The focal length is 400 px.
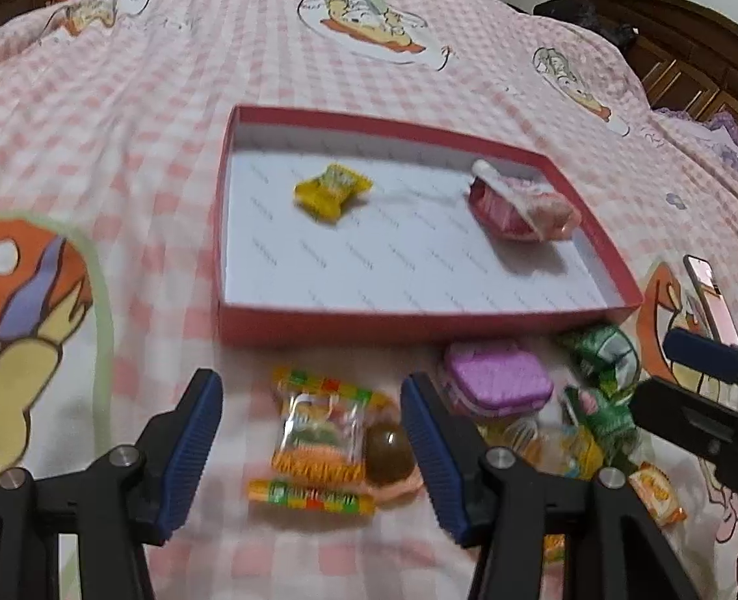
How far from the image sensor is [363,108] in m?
0.370

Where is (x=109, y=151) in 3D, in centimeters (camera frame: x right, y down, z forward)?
(-15.9, -9.2, 19.6)

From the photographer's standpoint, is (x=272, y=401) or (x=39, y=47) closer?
(x=272, y=401)

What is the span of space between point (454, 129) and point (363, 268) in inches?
10.03

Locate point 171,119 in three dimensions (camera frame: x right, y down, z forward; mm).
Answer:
(-152, -143, 262)

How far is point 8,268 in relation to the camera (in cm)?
14.5

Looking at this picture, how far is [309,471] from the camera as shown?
13.7cm

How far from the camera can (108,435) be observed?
125 mm

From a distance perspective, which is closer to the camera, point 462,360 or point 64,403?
point 64,403

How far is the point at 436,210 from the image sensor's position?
0.275 meters

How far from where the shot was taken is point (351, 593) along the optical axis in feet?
0.415

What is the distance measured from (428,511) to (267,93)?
361 mm

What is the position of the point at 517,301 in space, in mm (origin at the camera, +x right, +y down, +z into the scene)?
(96, 2, 245)

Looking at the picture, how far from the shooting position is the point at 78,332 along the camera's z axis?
141 mm

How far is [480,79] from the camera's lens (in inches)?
20.35

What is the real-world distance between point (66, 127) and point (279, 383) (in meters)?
0.273

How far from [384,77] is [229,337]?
0.419m

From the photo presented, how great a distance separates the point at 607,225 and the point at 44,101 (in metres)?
0.556

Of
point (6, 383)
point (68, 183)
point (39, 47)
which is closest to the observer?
point (6, 383)

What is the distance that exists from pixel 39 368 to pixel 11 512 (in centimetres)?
11.4

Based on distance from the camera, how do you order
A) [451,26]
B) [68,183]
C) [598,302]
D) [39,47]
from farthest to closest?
[451,26] > [39,47] > [598,302] > [68,183]

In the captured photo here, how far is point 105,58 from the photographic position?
32.4cm

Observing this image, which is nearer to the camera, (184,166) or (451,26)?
(184,166)
